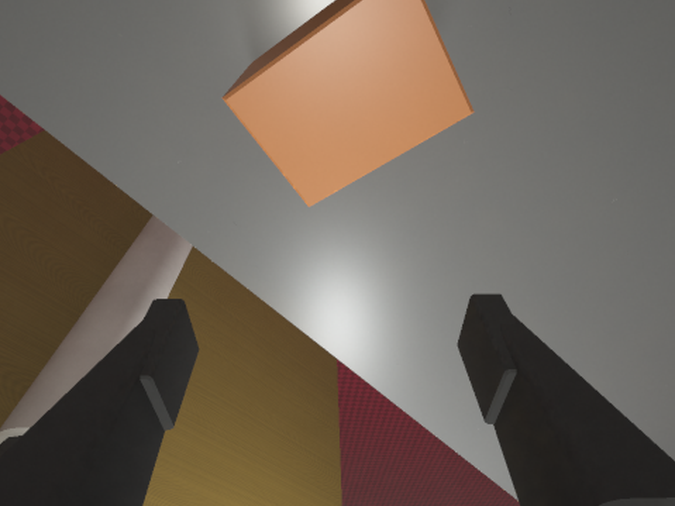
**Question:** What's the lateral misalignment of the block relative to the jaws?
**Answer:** right: 1.0 centimetres

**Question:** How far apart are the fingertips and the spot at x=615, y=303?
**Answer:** 30.8 centimetres

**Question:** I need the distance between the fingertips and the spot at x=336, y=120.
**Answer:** 7.9 centimetres

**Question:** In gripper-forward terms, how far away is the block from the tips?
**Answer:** 7.3 centimetres

